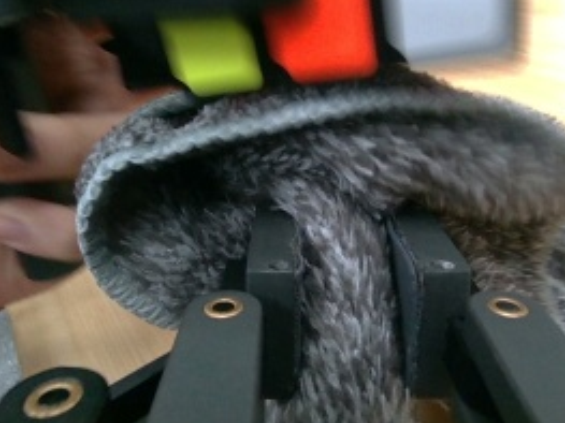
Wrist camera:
the fuzzy grey cloth located at (351, 174) range from camera:
8.4 cm
distance the fuzzy grey cloth located at (351, 174) to the point at (37, 202):
10.0 cm
nearer the camera, the point at (106, 119) or the point at (254, 228):
the point at (254, 228)
nearest to cam (the point at (312, 144)|the point at (37, 202)):
the point at (312, 144)
